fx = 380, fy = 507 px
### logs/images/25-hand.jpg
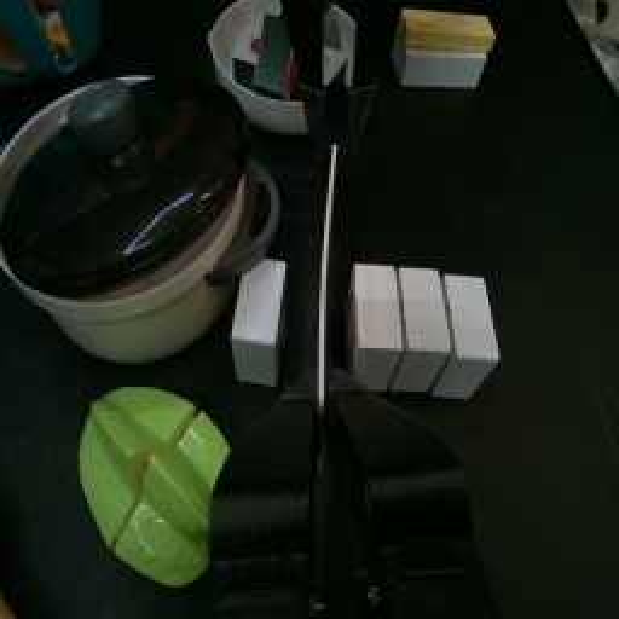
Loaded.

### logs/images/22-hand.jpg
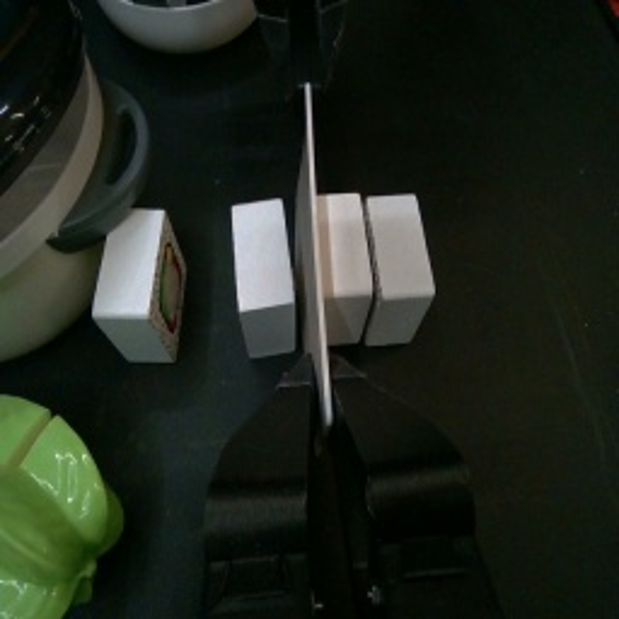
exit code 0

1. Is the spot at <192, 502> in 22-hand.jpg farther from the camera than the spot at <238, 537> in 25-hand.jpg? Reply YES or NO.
YES
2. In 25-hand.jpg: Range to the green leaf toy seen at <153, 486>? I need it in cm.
15.2 centimeters
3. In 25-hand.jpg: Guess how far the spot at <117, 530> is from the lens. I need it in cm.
15.5 centimeters
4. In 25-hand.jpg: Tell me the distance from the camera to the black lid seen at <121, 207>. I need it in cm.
16.5 centimeters
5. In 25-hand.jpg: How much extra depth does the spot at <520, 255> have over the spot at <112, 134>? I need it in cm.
10.9 centimeters
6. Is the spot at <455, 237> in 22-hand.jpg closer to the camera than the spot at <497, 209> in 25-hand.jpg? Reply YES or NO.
YES
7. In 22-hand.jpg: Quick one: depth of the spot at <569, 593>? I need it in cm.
15.1 centimeters
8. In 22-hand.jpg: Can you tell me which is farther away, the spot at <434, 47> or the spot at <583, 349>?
The spot at <434, 47>
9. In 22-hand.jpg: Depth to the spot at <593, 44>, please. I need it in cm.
25.1 centimeters
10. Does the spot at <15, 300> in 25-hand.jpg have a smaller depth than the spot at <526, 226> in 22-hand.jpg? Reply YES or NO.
NO
